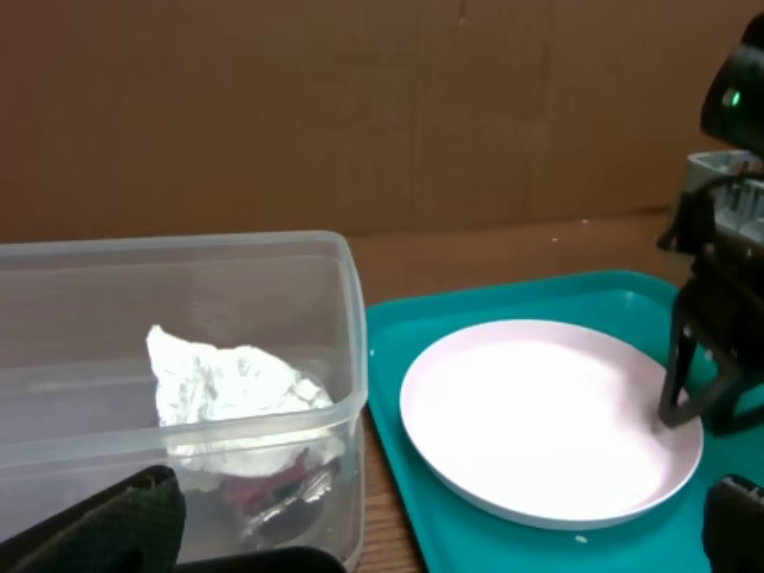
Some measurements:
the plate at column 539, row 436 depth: 34 cm.
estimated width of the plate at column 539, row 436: 18 cm.
